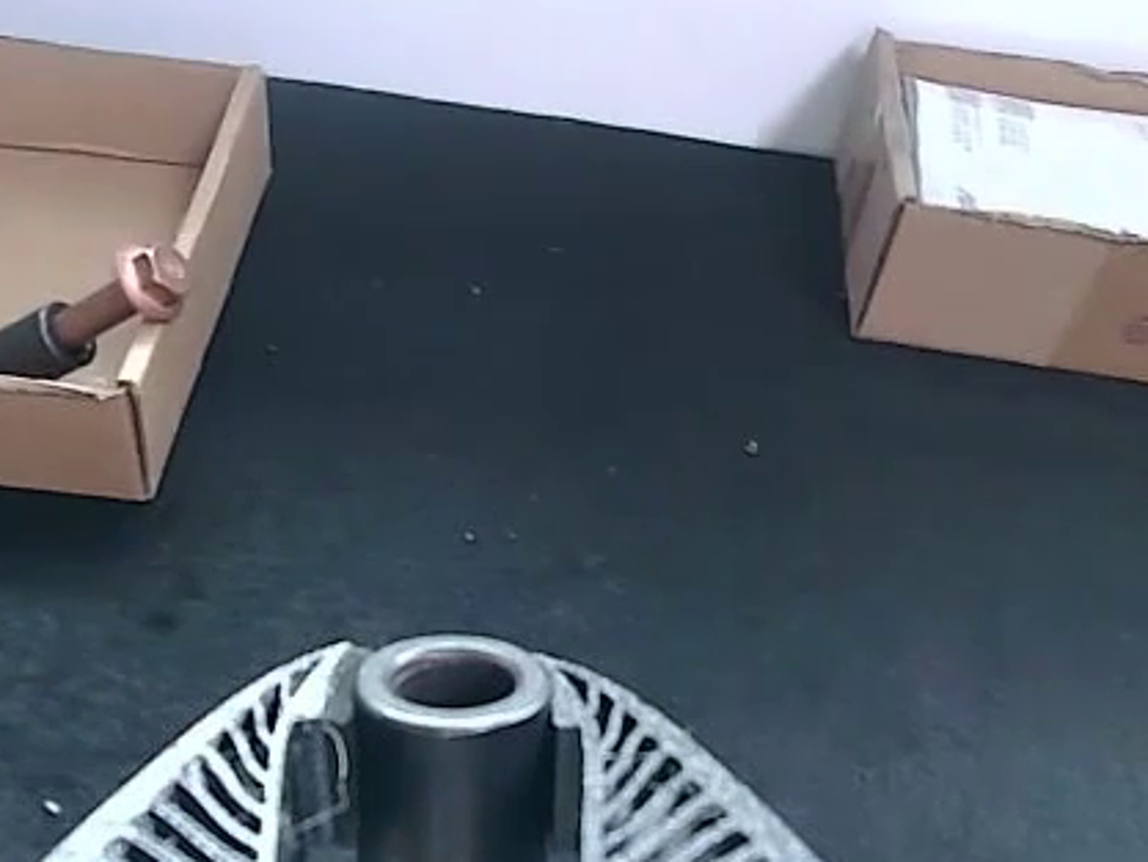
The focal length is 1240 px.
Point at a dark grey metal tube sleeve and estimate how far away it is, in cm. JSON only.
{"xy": [452, 747], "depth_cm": 11.2}
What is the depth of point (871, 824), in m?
0.272
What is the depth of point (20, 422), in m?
0.293
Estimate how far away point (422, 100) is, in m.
0.462
